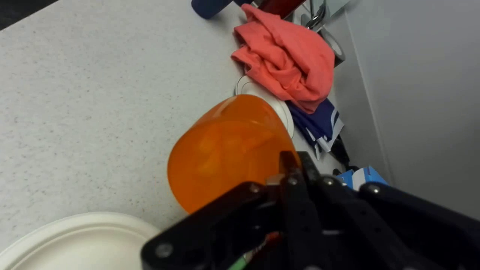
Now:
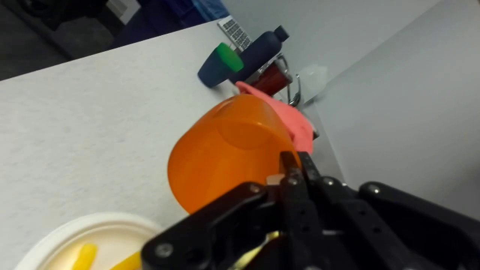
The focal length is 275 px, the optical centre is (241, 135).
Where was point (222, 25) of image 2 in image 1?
out of view
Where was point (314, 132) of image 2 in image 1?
[337, 57]
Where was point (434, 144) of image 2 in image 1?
out of view
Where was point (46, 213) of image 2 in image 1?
[10, 224]
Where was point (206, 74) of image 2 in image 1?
[201, 2]
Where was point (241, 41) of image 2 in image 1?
out of view
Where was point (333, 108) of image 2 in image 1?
[365, 18]
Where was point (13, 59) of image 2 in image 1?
out of view
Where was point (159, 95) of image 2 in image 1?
[142, 44]
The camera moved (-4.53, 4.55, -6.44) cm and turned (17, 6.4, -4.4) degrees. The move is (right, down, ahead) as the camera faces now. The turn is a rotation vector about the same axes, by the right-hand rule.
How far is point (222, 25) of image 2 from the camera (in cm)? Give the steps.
In image 1: out of view, so can't triangulate
Depth by eye ≈ 116.9 cm
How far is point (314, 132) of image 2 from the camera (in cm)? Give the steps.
In image 1: (337, 57)
Lens distortion: small
With the camera's turn undone = (337, 57) rotated by (-17, -6.4, 4.4) degrees = (303, 148)
Shift in y = 148 - 132 = 16 px
Pixels from centre = 148 - 135 = 13 px
Depth = (focal length · move down - pixels from centre · move ahead) / shift = (275 · 4.55 - 13 · (-6.44)) / 16 = (1251.25 - (-83.72)) / 16 = 1334.97 / 16 = 83.4 cm
